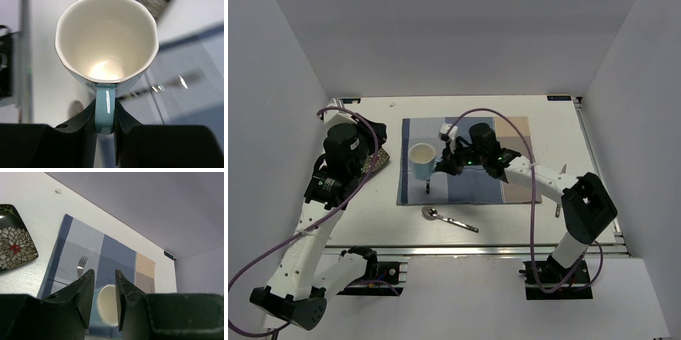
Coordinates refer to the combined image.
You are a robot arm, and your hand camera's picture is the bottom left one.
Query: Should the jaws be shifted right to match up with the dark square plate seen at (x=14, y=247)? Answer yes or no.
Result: No.
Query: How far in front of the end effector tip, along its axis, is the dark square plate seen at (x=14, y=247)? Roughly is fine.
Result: 19 cm.
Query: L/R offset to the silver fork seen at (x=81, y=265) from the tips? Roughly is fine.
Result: 10 cm left.
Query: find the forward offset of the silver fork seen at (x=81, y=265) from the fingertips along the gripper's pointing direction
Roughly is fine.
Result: 22 cm.
